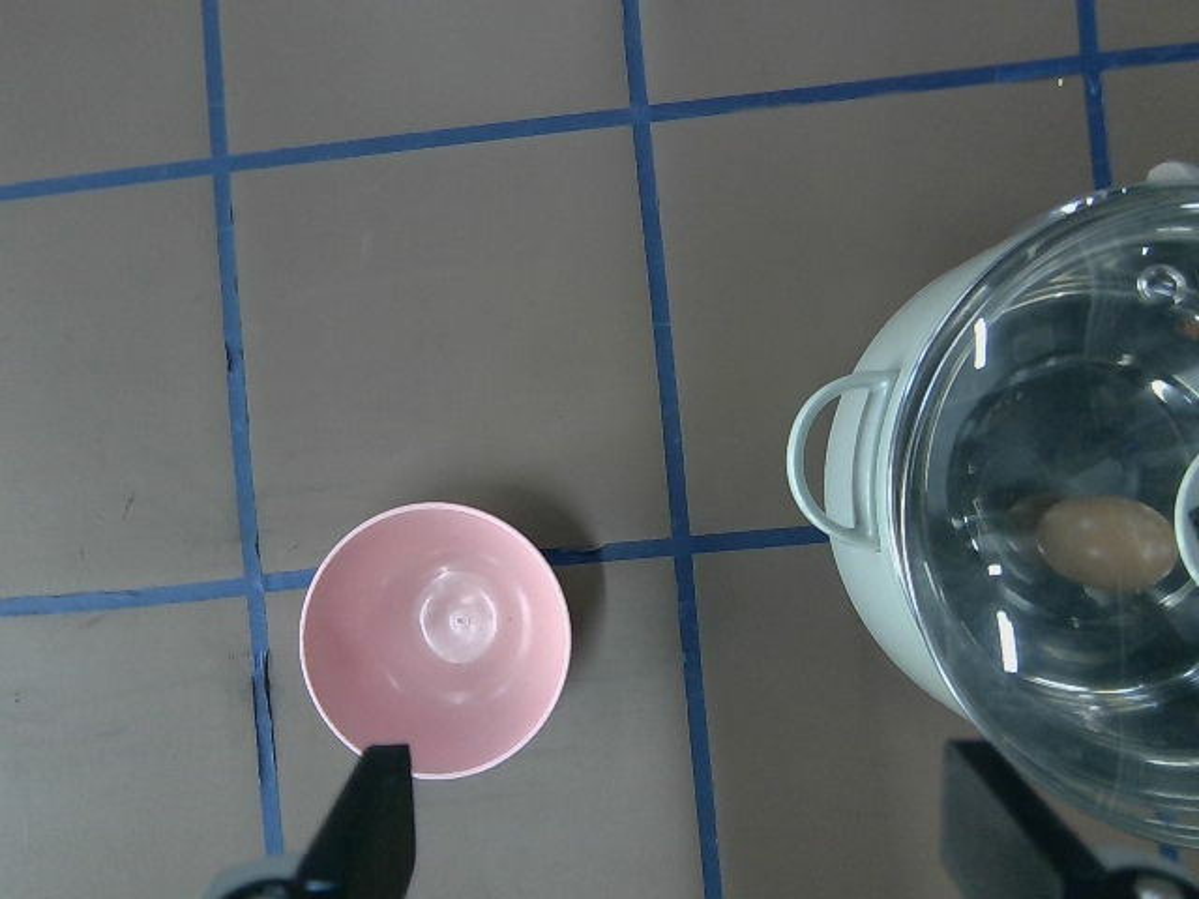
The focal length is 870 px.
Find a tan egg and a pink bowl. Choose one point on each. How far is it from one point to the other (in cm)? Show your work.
Tan egg: at (1100, 542), depth ≈ 38.1 cm
Pink bowl: at (435, 626), depth ≈ 47.0 cm
Difference in the image plane ≈ 31.5 cm
Depth difference = 47.0 − 38.1 = 8.9 cm
Total distance = √(difference in the image plane² + depth difference²) = √(31.5² + 8.9²) = 32.7 cm
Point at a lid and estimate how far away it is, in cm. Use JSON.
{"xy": [1046, 431], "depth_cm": 42.2}
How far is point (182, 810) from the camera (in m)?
0.487
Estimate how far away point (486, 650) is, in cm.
46.9
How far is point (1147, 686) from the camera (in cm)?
38.0
